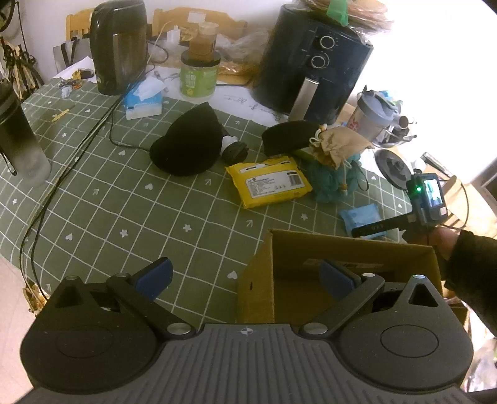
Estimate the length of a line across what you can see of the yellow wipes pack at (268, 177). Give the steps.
Real size ≈ 7.9 cm
Edges: (265, 160), (274, 202)
Apparent size = √((274 - 265)² + (202 - 160)²) = 43 px
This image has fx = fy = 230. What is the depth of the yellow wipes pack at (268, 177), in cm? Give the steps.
Distance = focal length · real size / apparent size = 230 · 7.9 / 43 = 42.3 cm
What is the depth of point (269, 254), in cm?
19.8
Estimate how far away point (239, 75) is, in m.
0.617
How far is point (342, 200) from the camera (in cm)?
46.0
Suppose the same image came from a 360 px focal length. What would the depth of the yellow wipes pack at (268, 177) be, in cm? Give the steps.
Distance = focal length · real size / apparent size = 360 · 7.9 / 43 = 66.1 cm
